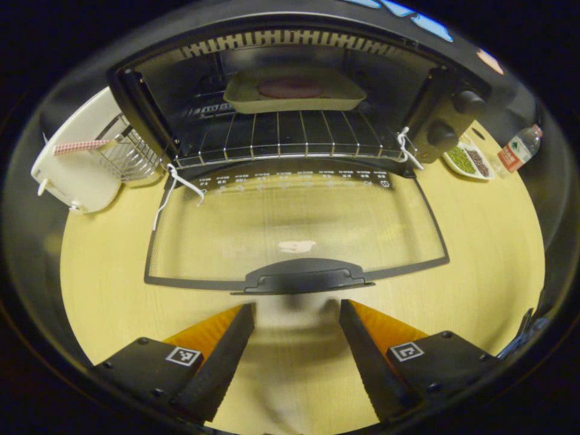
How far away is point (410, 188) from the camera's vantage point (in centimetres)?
21.2

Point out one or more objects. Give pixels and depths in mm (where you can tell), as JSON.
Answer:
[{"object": "wooden table", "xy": [103, 284]}, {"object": "food tray", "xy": [293, 90], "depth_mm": 173}, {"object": "wire basket", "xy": [130, 154]}, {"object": "wire rack", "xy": [284, 136]}, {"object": "white appliance", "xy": [75, 163]}, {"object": "glass door", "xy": [296, 223]}]

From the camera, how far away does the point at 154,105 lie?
11.5 cm

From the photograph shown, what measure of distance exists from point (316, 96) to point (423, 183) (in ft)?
0.614

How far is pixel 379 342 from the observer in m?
0.075

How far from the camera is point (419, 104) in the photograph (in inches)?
4.74

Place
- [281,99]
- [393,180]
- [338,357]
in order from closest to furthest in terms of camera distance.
[338,357] < [281,99] < [393,180]

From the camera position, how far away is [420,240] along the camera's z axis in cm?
18.3

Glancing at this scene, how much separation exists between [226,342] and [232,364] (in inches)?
0.67

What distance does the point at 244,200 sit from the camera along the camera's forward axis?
0.676 feet

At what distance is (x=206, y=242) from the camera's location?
0.187 meters

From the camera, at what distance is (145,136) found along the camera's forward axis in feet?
0.440

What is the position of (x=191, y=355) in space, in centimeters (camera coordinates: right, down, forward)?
(-4.7, 7.3, 5.9)

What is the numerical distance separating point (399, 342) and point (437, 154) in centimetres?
23.0

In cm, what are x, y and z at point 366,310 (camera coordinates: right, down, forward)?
(5.6, 7.7, 11.7)

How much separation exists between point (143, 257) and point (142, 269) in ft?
0.054

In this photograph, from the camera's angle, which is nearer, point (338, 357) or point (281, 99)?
point (338, 357)

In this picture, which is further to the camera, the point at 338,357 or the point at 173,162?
the point at 173,162
